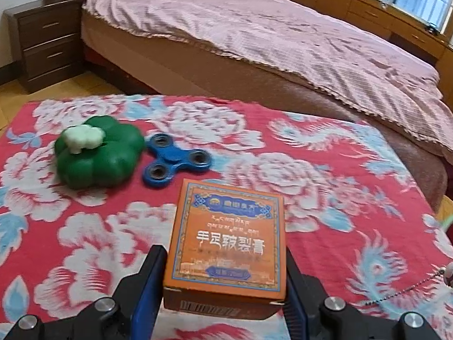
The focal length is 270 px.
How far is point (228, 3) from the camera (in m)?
1.361
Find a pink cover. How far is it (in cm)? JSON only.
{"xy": [270, 39], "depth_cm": 85.6}
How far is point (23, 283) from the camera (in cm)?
15.6
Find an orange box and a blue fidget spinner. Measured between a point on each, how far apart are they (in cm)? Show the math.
Orange box: at (228, 243), depth ≈ 9.8 cm
Blue fidget spinner: at (176, 166), depth ≈ 26.2 cm
Offset across the image ≈ 6.0 cm
Depth offset = 26.2 − 9.8 = 16.4 cm
Straight-line distance = √(offset across the image² + depth offset²) = √(6.0² + 16.4²) = 17.5 cm
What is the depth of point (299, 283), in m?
0.090
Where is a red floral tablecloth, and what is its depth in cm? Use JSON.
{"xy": [92, 243], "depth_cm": 19.4}
